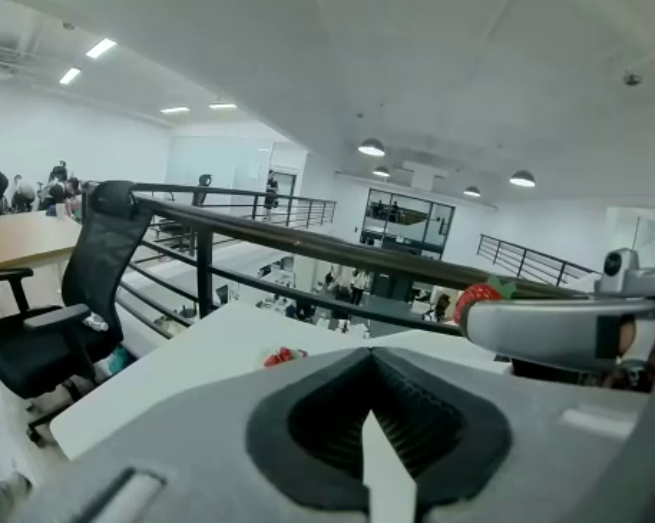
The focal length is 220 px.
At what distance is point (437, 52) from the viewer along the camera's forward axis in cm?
207.3

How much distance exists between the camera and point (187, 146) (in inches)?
214.69

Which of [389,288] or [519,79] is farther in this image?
[389,288]

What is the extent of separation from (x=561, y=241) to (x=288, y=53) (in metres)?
6.68

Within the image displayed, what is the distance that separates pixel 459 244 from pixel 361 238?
355.9cm

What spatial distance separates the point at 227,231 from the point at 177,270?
2.18 metres

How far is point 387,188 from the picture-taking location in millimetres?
6884

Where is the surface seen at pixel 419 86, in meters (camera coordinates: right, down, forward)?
(1.539, -3.192, 2.972)

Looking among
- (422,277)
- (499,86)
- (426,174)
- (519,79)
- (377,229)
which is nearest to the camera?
(422,277)

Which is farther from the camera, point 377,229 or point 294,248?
point 377,229

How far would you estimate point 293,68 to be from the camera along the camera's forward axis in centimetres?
272.9

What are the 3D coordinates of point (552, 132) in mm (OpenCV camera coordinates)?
(4146, -2448, 2301)

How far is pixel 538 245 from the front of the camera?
13.095 feet

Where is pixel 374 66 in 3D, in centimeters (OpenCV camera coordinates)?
(66.9, -335.4, 283.7)

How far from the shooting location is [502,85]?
2.08m

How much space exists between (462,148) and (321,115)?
3626 millimetres

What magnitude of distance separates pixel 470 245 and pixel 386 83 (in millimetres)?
6073

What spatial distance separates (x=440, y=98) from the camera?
119.93 inches

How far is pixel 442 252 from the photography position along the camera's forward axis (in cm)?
698.3

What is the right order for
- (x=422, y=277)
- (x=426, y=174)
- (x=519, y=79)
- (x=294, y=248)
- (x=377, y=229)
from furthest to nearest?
(x=377, y=229)
(x=426, y=174)
(x=519, y=79)
(x=294, y=248)
(x=422, y=277)

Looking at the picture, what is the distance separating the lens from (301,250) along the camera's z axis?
2.447ft

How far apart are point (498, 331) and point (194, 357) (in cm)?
58.1
